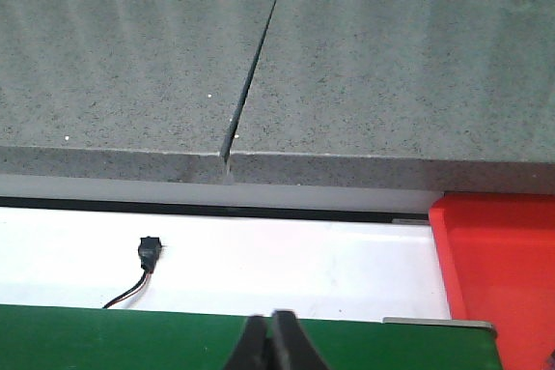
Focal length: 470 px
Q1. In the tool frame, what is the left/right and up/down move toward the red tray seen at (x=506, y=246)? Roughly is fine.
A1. 24 centimetres right, then 12 centimetres down

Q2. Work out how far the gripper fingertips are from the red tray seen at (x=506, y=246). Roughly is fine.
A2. Roughly 44 centimetres

